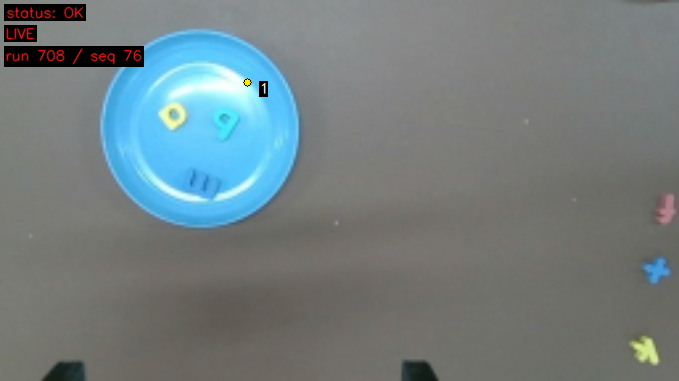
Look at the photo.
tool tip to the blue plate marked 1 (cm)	41.8
